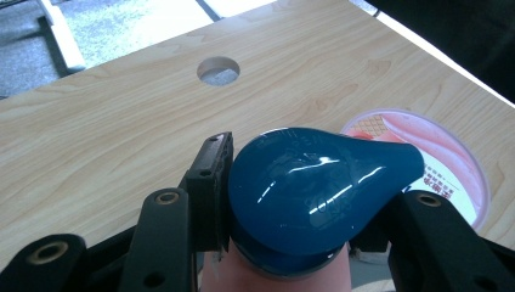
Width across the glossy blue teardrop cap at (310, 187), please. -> About 0.05 m across.
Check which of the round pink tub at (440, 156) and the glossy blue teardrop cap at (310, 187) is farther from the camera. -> The round pink tub.
